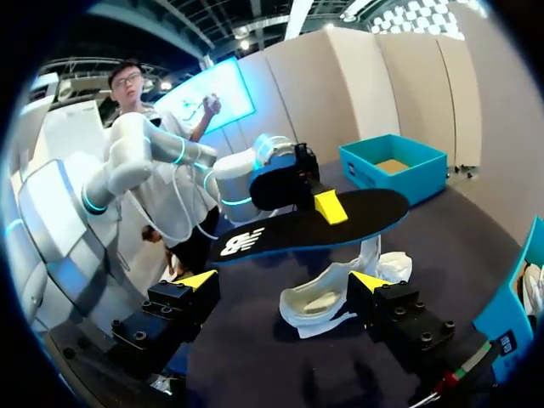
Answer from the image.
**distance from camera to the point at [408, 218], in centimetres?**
44.9 centimetres

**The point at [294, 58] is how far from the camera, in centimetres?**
131.8 centimetres

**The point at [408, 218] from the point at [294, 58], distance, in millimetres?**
1789 millimetres

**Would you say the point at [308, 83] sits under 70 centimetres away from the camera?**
No

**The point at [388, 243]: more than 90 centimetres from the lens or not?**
No

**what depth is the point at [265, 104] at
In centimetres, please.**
166.4 centimetres

